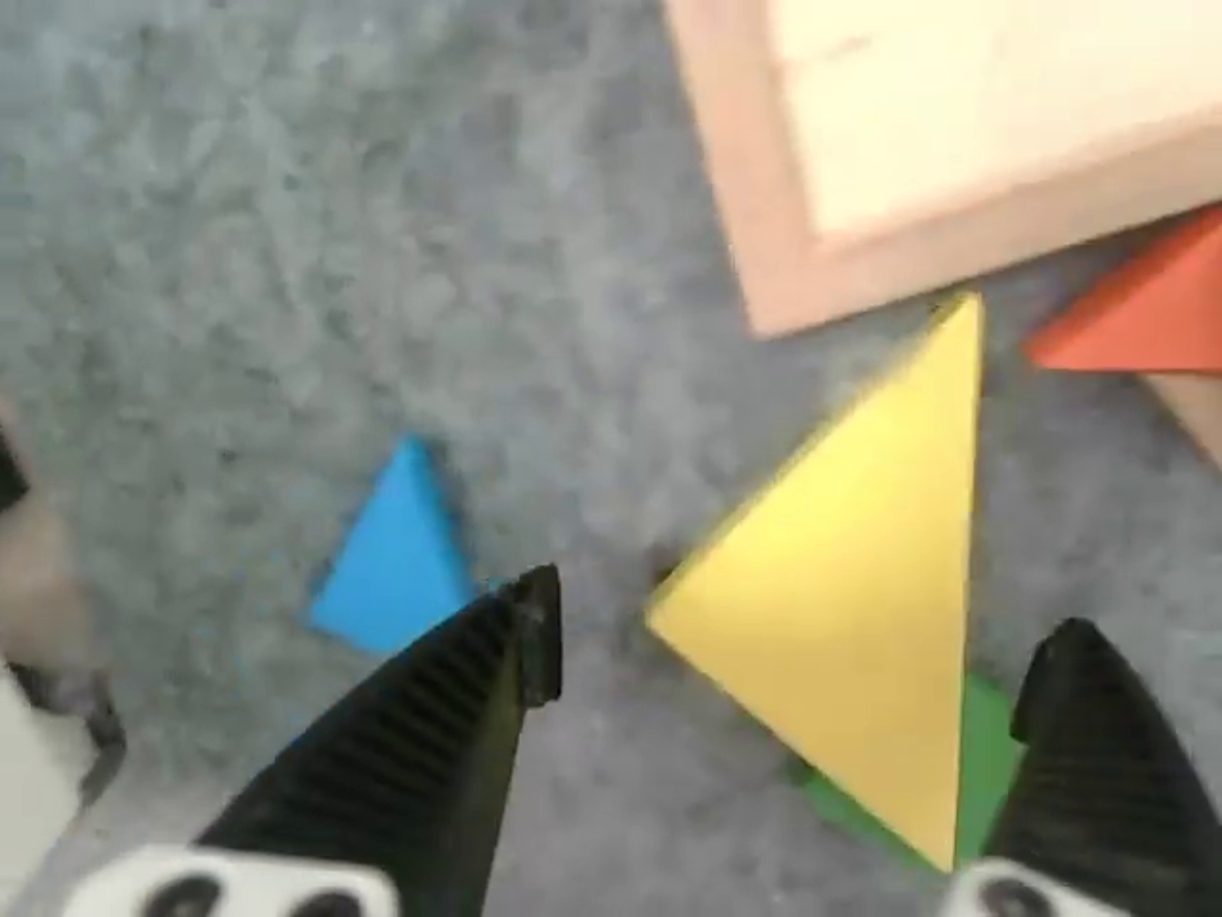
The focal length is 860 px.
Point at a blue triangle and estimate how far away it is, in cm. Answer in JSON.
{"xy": [401, 577], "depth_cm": 14.0}
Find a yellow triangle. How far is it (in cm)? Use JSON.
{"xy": [821, 606], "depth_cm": 13.9}
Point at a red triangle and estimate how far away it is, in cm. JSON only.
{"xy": [1152, 316], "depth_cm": 12.0}
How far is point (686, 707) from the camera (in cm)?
16.3
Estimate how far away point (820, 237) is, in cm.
11.8
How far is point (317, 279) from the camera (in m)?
0.12
